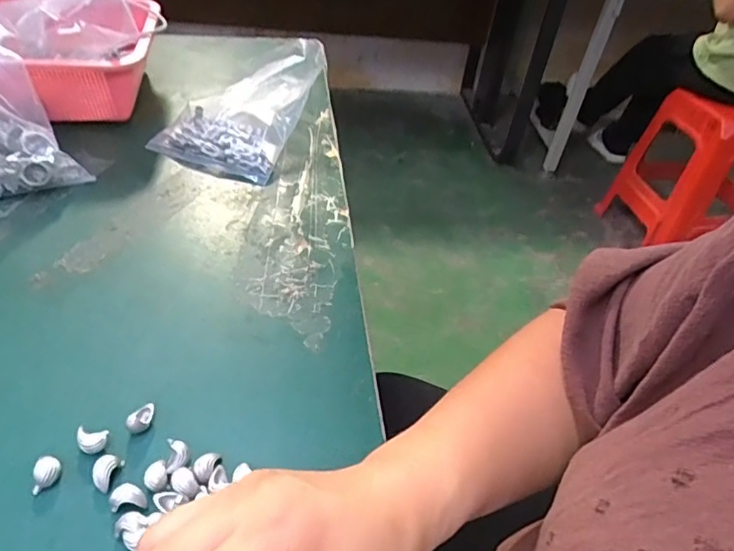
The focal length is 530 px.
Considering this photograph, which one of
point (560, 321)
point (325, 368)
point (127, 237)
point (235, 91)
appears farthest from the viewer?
point (235, 91)

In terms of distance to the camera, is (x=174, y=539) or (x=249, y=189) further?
(x=249, y=189)

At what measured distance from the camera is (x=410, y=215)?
170.7 cm

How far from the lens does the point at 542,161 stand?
83.06 inches

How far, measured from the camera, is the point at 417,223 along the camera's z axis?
1.69 m

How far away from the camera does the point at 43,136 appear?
1.576 ft

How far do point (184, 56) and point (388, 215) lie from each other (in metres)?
1.00

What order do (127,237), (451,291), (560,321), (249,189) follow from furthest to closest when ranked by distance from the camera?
(451,291) → (249,189) → (127,237) → (560,321)

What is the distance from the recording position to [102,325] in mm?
386

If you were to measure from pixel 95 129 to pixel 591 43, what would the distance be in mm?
1775

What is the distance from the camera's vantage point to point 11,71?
0.49 m

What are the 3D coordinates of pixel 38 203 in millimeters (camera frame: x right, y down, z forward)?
(-298, -65, 479)

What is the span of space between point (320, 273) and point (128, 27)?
0.37m

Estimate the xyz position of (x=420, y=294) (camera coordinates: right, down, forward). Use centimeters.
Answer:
(15.5, 5.4, 154.1)

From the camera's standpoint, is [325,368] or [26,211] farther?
[26,211]

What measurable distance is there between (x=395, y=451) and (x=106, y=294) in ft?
0.90

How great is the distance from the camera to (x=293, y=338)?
0.39 metres

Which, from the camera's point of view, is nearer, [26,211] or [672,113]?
[26,211]

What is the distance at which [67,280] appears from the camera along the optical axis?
0.41 m

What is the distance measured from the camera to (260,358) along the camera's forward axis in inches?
14.91

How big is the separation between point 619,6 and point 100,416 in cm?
182.1

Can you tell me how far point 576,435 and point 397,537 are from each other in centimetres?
13.0

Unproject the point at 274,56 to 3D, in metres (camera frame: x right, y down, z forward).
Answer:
(-0.108, -0.254, 0.612)
